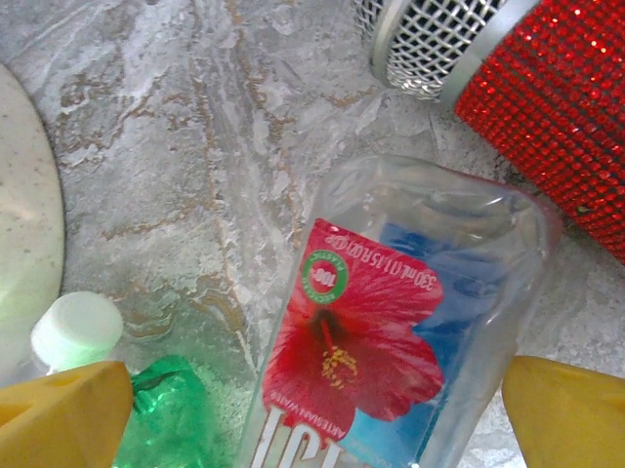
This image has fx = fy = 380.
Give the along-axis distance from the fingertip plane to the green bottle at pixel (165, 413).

25 mm.

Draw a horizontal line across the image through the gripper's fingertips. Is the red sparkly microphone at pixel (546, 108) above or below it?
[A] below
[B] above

[B] above

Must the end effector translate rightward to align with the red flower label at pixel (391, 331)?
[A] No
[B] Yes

[B] Yes

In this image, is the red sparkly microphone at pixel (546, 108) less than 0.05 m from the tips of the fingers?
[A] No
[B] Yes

[A] No

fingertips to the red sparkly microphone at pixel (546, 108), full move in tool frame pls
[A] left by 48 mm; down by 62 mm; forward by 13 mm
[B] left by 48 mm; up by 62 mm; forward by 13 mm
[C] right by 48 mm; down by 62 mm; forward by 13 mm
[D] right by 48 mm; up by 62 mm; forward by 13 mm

[D] right by 48 mm; up by 62 mm; forward by 13 mm

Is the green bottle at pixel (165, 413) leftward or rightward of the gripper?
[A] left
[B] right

[A] left

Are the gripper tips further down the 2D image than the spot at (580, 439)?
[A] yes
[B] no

[B] no

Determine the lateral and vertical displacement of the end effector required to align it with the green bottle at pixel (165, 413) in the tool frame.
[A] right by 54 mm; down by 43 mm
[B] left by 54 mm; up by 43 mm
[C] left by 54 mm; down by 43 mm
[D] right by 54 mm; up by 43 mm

[C] left by 54 mm; down by 43 mm

